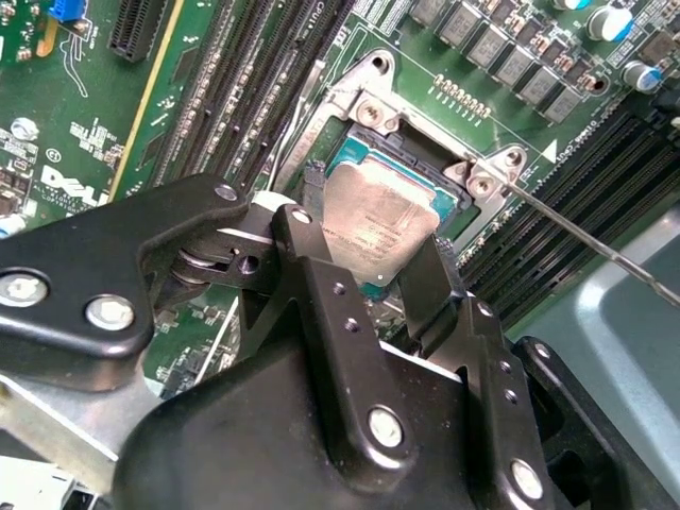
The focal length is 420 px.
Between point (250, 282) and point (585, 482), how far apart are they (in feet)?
0.289

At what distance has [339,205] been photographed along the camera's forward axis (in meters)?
0.143

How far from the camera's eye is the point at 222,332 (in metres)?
0.199

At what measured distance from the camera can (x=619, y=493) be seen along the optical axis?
0.081 meters

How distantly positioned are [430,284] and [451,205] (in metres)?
0.032

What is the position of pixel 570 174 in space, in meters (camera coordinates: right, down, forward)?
(0.079, -0.027, 0.143)

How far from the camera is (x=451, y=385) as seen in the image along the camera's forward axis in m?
0.088

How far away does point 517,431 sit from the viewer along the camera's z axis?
0.248 feet

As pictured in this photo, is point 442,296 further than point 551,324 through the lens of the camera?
No

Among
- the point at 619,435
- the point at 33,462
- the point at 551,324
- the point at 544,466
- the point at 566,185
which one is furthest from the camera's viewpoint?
the point at 33,462

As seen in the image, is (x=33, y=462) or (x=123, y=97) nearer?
(x=123, y=97)

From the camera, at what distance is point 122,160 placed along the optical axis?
0.380ft

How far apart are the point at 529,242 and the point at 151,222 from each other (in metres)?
0.135

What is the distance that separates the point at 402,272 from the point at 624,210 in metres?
0.084

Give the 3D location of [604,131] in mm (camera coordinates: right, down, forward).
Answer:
(89, -41, 139)

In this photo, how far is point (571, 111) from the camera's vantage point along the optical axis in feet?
0.423

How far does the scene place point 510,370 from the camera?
92 mm

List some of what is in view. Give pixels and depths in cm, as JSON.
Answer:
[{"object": "cpu", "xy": [383, 207], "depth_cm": 14.3}]
